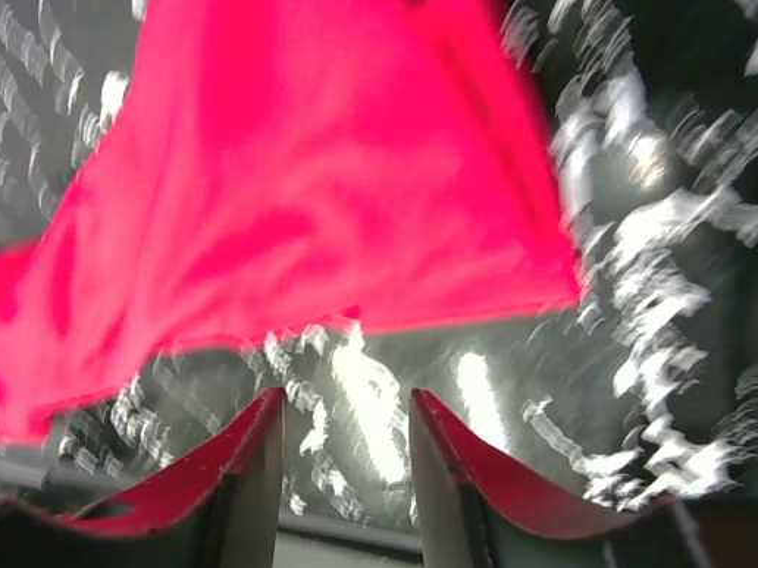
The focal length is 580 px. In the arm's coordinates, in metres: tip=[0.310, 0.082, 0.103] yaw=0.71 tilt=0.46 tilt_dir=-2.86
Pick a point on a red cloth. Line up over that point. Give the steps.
Red cloth: at (325, 144)
Spot straight below the gripper: (437, 252)
Error right in the picture ≈ -0.044 m
Error up in the picture ≈ 0.031 m
Picture right, in the arm's axes = (cos(yaw), sin(yaw)) = (cos(0.71), sin(0.71)) = (0.758, 0.652)
Picture up, in the arm's axes = (-sin(yaw), cos(yaw)) = (-0.652, 0.758)
Move = error right * picture right + error up * picture up = -0.044 * (0.758, 0.652) + 0.031 * (-0.652, 0.758) = (-0.054, -0.005) m
Goal = tip + move = (0.310, 0.082) + (-0.054, -0.005) = (0.256, 0.077) m
Distance to move = sqrt((-0.054)^2 + (-0.005)^2) = 0.054 m
Lined up to begin with (within 0.02 m)? 0.054 >= 0.02, so no
